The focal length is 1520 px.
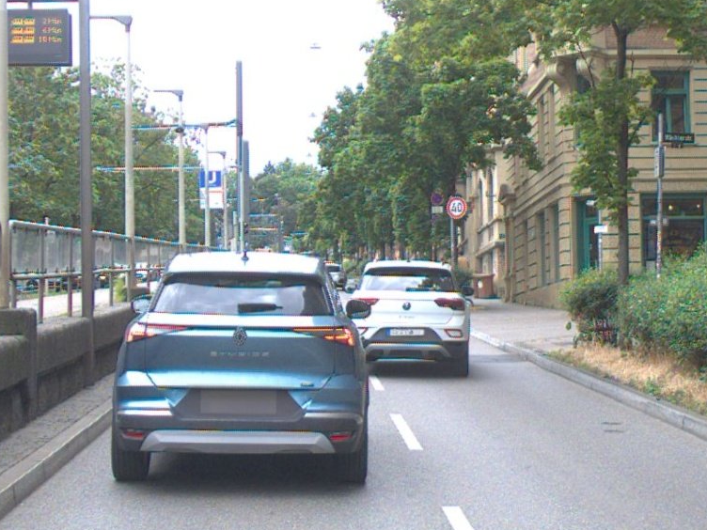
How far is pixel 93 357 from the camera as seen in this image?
1618 centimetres

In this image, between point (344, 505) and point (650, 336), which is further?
point (650, 336)

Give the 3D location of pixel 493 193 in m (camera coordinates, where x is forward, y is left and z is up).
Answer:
(61.71, -5.71, 2.78)

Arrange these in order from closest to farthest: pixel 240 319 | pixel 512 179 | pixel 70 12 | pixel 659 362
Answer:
pixel 240 319 < pixel 70 12 < pixel 659 362 < pixel 512 179

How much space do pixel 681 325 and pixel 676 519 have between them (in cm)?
753

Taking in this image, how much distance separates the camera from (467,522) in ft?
30.2

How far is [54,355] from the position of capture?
13.5 meters

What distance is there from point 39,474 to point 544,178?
38.3 metres

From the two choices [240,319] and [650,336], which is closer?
[240,319]

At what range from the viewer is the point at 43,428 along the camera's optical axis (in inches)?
497

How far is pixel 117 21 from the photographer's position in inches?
887

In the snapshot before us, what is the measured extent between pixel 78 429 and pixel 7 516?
11.7 feet

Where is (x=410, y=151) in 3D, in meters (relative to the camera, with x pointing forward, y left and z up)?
(46.26, -1.75, 3.30)

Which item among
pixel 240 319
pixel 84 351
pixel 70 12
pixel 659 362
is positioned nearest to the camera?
pixel 240 319

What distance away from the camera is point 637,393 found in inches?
666

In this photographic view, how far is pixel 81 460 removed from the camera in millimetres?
11763

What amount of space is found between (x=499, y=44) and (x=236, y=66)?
53680 millimetres

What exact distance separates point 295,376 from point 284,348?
20 cm

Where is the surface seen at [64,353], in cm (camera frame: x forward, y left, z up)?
(1411, 265, -78)

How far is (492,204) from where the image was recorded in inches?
2423

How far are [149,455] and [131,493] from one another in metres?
0.66

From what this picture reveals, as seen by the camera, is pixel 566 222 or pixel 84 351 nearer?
pixel 84 351

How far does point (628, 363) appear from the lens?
65.7 feet
